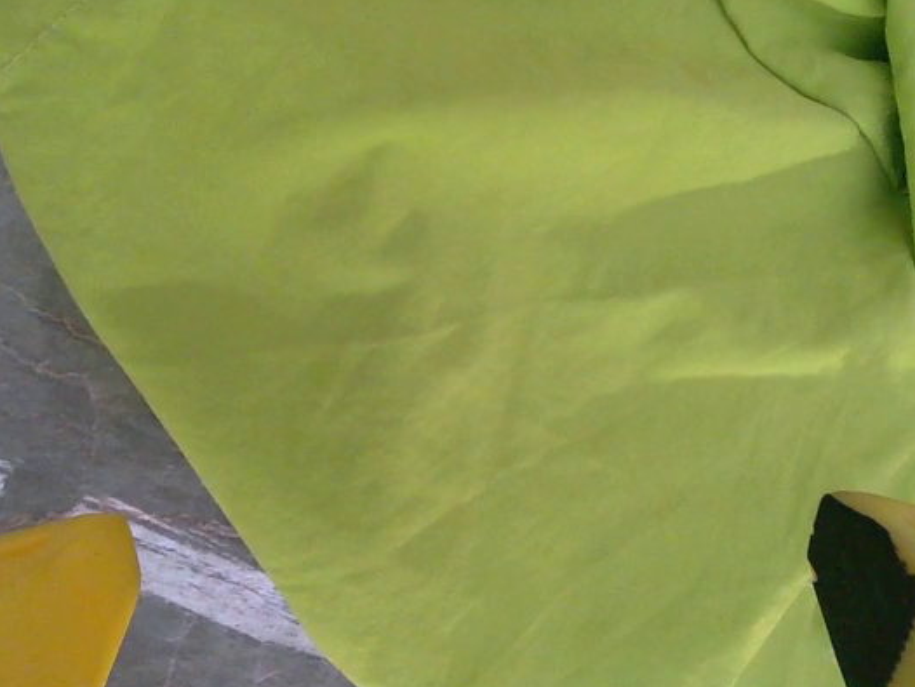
Query: What's the horizontal offset of the green cloth at (501,206) from the tool tip in this view? Reply in plain English.
Result: The side offset from the fingertips to the green cloth at (501,206) works out to 0.3in to the right.
Query: What's the approach-axis offset to the green cloth at (501,206) from the fingertips? Reply in plain English.
Result: Depth-wise, along the approach, the green cloth at (501,206) lies in front of the fingers by 4.3in.
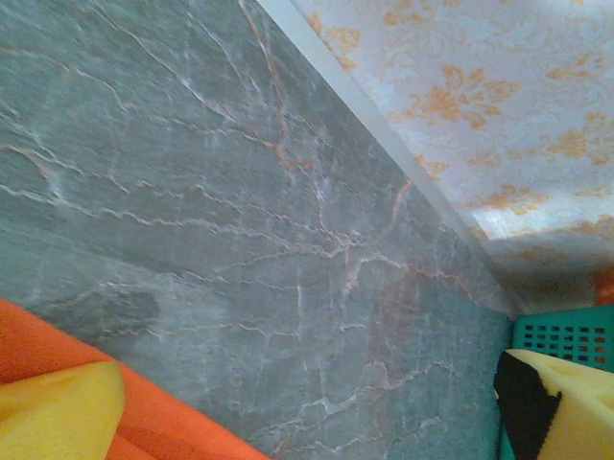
Query: What's the horizontal offset of the orange cloth at (160,428) from the tool tip in this view? Reply in plain English.
Result: The side offset from the fingertips to the orange cloth at (160,428) works out to 1.7in to the left.
Query: What's the approach-axis offset to the basket at (578,335) from the fingertips? Reply in plain English.
Result: Depth-wise, along the approach, the basket at (578,335) lies in front of the fingers by 9.7in.
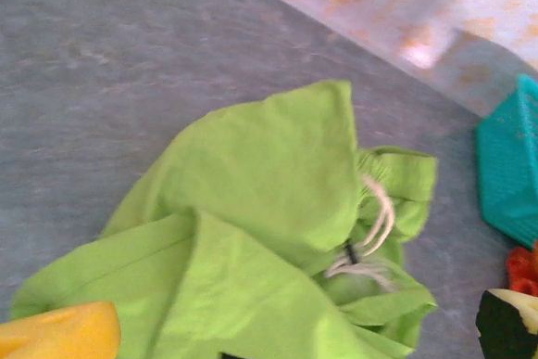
Query: What's the horizontal offset of the green cloth at (210,258) from the tool tip in this view? Reply in plain English.
Result: The side offset from the fingertips to the green cloth at (210,258) works out to 2.1in to the left.
Query: What's the approach-axis offset to the green cloth at (210,258) from the fingertips? Reply in plain English.
Result: Depth-wise, along the approach, the green cloth at (210,258) lies in front of the fingers by 4.3in.
